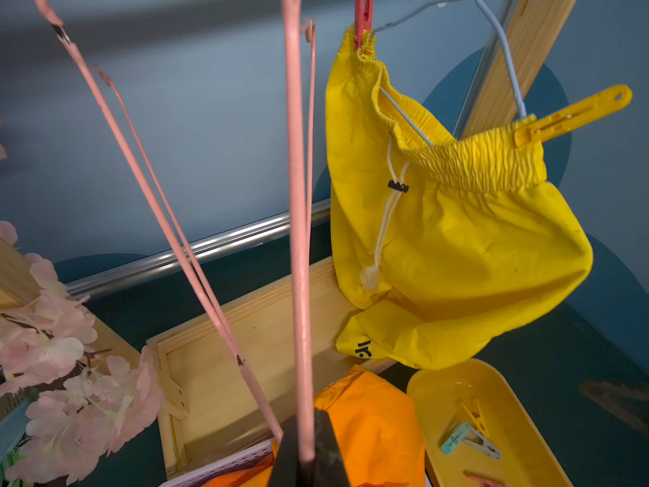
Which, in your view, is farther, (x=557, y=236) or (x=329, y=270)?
(x=329, y=270)

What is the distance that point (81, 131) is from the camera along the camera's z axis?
0.38 meters

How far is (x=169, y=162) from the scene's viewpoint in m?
0.47

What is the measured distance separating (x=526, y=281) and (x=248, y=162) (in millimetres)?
473

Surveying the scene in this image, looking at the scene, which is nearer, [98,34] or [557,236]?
[557,236]

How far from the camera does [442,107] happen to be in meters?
0.68

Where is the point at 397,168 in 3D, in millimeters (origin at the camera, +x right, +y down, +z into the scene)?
(82, -79, 328)

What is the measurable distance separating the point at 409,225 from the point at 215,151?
0.36 m

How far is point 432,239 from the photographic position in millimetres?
315

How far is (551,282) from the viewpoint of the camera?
0.753 ft

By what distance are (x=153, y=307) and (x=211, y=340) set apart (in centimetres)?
15.8

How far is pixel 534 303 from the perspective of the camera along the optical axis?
241 millimetres

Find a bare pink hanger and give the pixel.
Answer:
(299, 212)

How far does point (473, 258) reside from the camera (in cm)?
27.7

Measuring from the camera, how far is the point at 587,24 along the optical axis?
506mm

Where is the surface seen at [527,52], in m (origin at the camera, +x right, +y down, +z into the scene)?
(0.206, -0.181, 0.310)

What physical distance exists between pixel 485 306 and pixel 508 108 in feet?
0.71

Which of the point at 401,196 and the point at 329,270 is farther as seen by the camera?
the point at 329,270
